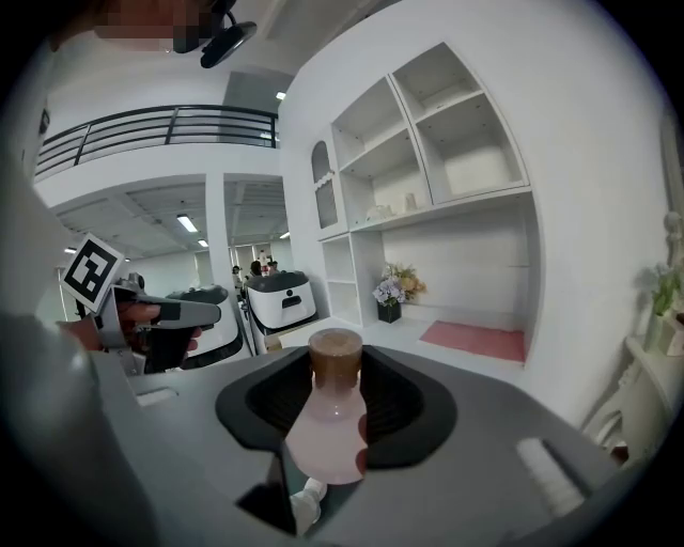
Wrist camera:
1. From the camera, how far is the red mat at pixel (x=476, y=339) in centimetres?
The red mat at pixel (x=476, y=339) is at a depth of 48.4 centimeters.
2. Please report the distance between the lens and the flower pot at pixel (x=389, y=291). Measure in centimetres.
The camera is separated from the flower pot at pixel (x=389, y=291) by 71.5 centimeters.
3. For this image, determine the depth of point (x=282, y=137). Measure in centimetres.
From where the picture was taken, point (x=282, y=137) is about 176.4 centimeters away.
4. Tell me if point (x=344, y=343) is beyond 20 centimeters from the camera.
no
